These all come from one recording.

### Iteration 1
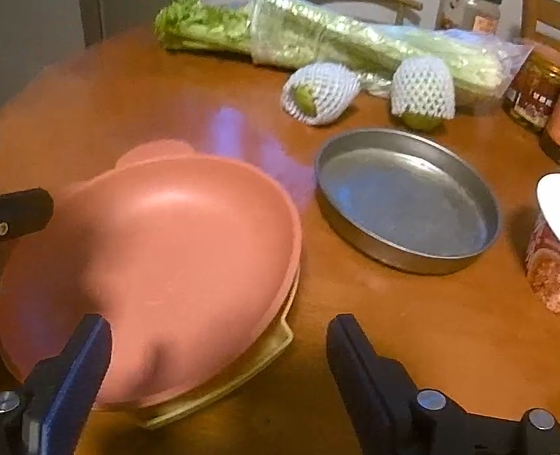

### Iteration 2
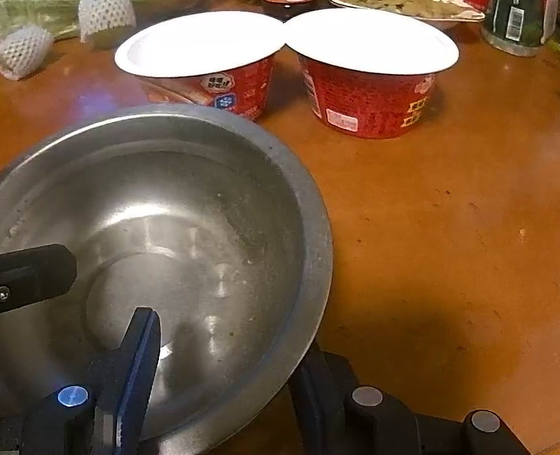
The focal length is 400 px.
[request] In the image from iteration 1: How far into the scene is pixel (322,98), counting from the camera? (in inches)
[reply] ~12.4 inches.

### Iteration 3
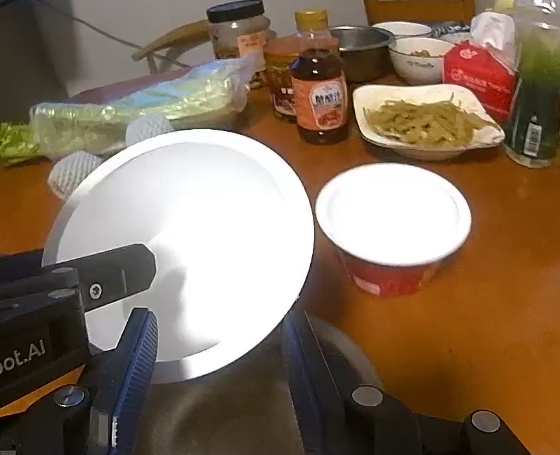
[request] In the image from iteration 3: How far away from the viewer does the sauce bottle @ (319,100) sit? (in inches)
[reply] ~16.2 inches.
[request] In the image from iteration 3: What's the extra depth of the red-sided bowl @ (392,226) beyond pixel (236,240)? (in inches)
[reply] ~4.8 inches.
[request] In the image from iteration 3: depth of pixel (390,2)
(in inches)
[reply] ~43.7 inches.
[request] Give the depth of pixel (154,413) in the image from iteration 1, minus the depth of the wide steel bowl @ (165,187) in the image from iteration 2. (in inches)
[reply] -1.4 inches.
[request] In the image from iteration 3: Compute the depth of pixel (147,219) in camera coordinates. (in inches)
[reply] ~7.0 inches.
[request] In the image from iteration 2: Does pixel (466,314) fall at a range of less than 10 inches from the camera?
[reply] Yes.
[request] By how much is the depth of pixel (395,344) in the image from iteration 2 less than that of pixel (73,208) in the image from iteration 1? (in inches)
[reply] 2.0 inches.
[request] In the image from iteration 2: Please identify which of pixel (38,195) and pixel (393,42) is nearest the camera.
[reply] Pixel (38,195).
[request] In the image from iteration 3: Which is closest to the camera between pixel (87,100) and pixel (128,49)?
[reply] Pixel (87,100).
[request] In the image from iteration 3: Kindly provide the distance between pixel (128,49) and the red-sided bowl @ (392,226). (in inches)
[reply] ~54.1 inches.
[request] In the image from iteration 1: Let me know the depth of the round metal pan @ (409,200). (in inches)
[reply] ~11.0 inches.
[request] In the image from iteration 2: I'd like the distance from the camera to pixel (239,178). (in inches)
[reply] ~6.1 inches.
